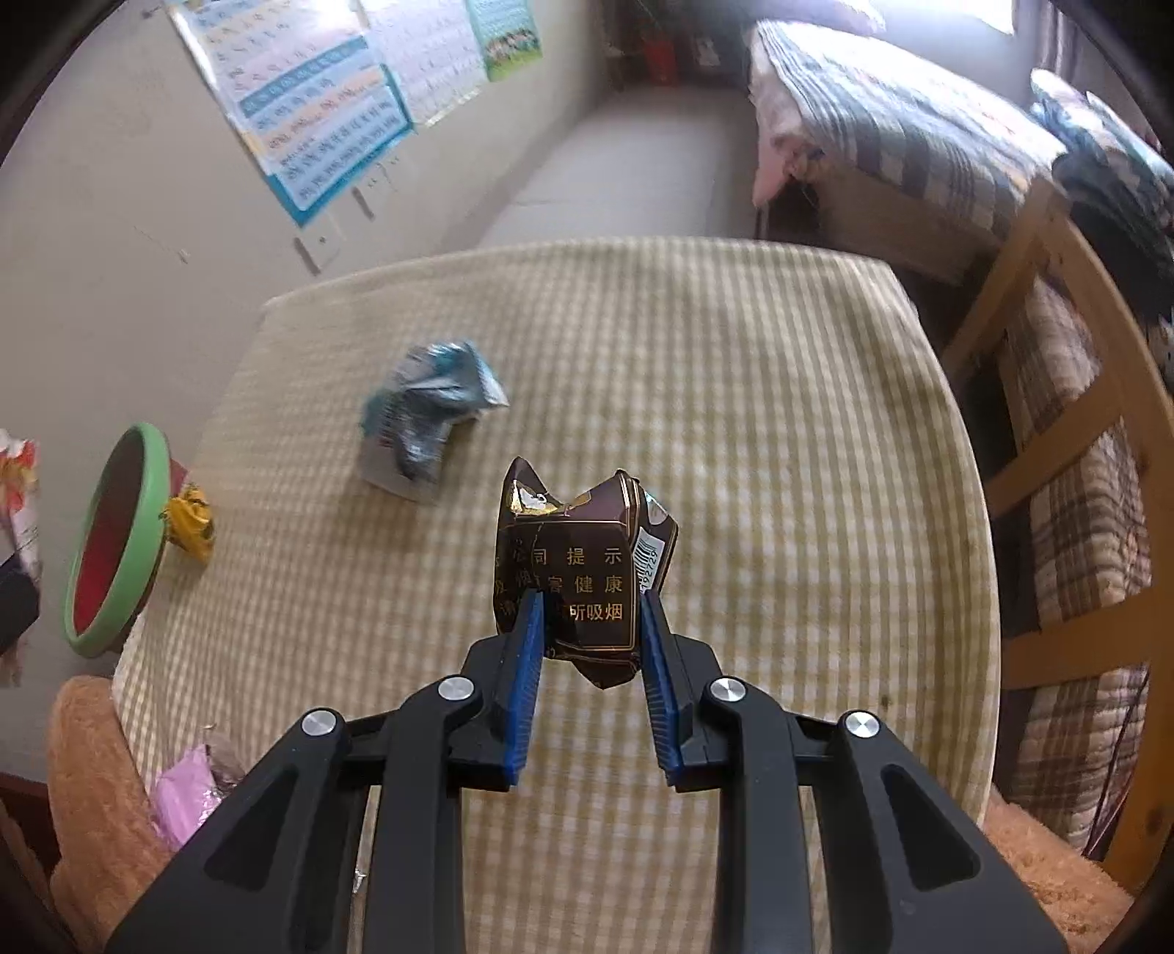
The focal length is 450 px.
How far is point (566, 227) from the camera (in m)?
1.027
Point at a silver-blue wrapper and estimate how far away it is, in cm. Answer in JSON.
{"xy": [426, 412], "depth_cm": 21.1}
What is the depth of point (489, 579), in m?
0.199
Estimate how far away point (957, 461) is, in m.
0.164
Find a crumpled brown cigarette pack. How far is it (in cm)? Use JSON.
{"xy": [580, 573], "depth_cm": 11.8}
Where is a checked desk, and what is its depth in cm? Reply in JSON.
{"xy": [734, 382], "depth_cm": 22.0}
